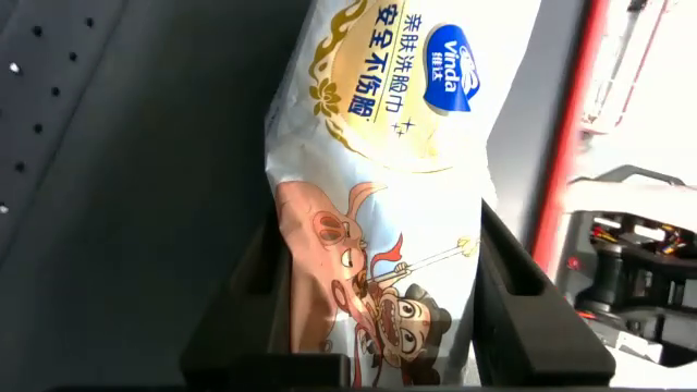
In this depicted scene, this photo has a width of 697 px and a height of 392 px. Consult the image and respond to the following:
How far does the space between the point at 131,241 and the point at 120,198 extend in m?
0.027

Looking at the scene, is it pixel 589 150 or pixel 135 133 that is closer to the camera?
pixel 135 133

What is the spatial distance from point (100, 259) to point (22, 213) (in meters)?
0.051

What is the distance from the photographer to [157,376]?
20.0 cm

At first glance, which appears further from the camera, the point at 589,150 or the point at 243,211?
the point at 589,150

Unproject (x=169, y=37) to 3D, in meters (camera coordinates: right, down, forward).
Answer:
(-0.116, -0.109, 0.234)

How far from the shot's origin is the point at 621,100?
1.073m

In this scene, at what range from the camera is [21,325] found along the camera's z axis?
21.0 cm

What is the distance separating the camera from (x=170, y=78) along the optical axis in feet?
0.750

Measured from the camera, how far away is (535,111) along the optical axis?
7.67 inches

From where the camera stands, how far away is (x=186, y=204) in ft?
0.709

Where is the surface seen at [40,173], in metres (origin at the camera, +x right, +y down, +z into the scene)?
(-0.181, -0.017, 0.212)

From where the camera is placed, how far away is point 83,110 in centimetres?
22.3

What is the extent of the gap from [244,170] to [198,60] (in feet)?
0.262

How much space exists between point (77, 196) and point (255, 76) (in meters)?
0.132

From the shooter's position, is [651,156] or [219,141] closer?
[219,141]

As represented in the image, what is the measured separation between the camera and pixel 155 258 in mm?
211

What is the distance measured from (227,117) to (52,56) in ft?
0.325

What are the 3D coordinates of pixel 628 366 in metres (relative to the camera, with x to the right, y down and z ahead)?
(0.607, 0.350, 0.759)

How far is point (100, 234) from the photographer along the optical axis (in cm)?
21.4

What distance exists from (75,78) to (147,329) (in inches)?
6.19
